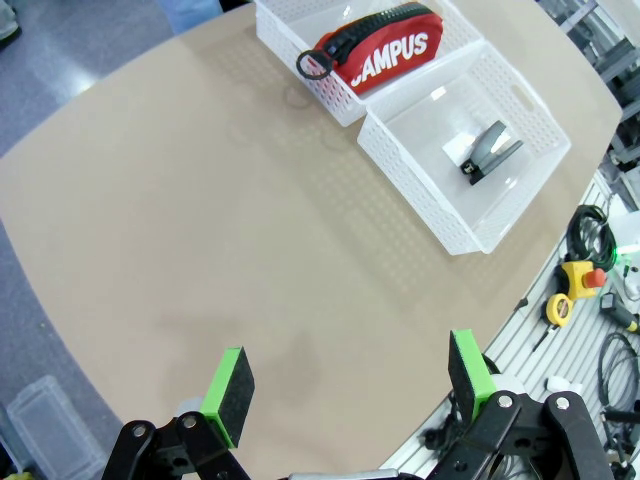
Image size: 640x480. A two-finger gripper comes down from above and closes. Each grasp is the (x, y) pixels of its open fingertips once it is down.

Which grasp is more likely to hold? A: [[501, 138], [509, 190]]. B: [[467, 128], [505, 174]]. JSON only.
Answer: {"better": "B", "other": "blocked"}

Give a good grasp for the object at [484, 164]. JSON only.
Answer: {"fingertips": [[470, 134], [498, 172]]}

